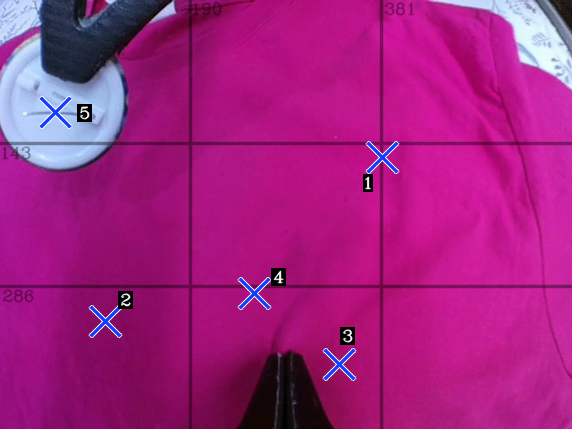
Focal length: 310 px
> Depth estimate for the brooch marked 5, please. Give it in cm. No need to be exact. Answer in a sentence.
Looking through the camera, the brooch marked 5 is about 7 cm away.
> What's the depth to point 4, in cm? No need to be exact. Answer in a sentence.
Along the camera's viewing axis, point 4 is 10 cm out.
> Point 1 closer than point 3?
No.
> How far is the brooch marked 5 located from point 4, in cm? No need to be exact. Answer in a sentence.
Between the brooch marked 5 and point 4, the distance is 9 cm.
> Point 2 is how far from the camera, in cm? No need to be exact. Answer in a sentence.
Along the camera's viewing axis, point 2 is 10 cm out.
